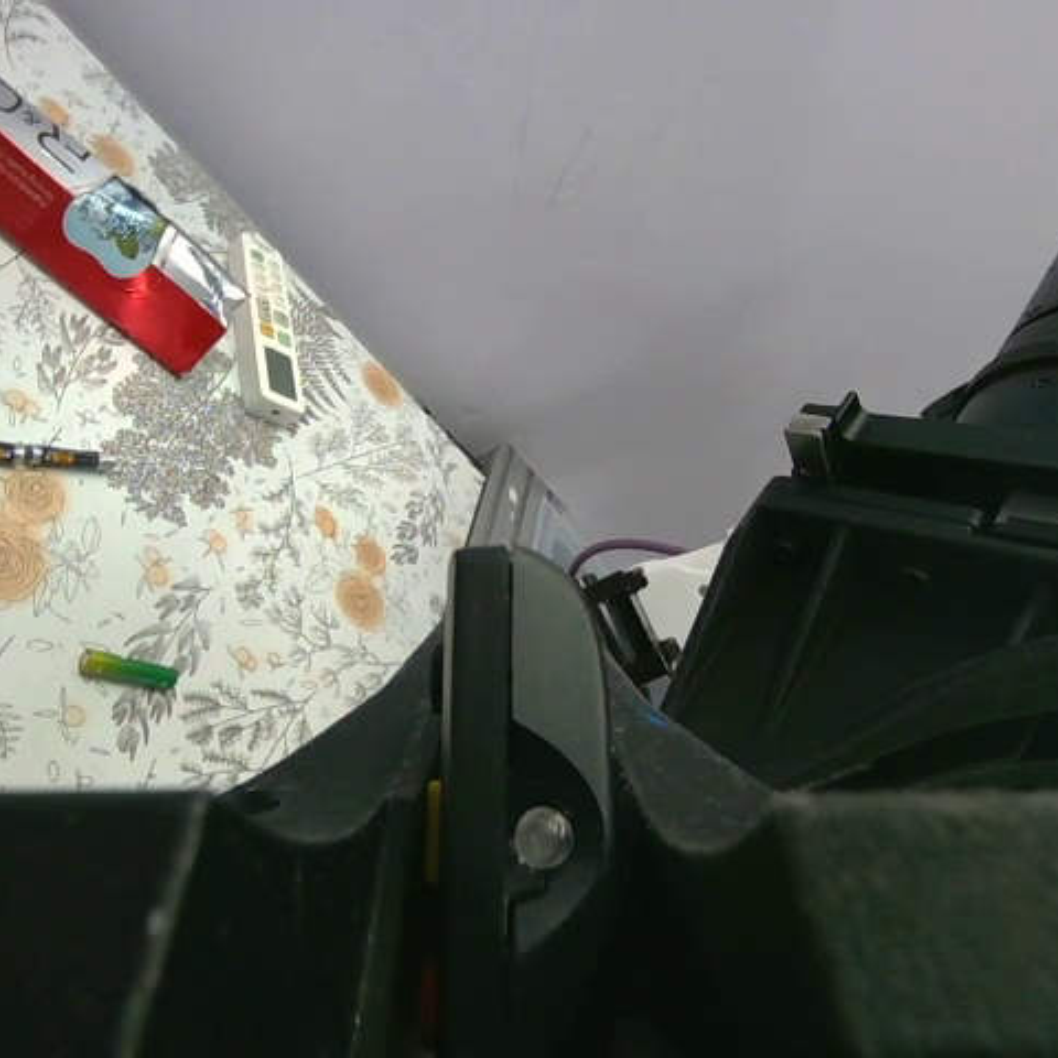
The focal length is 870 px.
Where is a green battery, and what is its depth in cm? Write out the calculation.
Pixel: (95, 662)
Edges: (79, 662), (177, 678)
Size in pixels = sqrt((177 - 79)^2 + (678 - 662)^2) = 99 px
Actual size: about 4.4 cm
Distance = focal length * actual size / size in pixels = 870 * 4.4 / 99 = 38.7 cm
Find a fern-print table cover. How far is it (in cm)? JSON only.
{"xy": [252, 556], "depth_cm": 49.0}
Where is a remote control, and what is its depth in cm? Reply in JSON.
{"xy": [267, 362], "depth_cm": 55.4}
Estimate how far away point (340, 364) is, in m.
0.656
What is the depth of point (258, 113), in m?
0.647
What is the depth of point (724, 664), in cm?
18.9
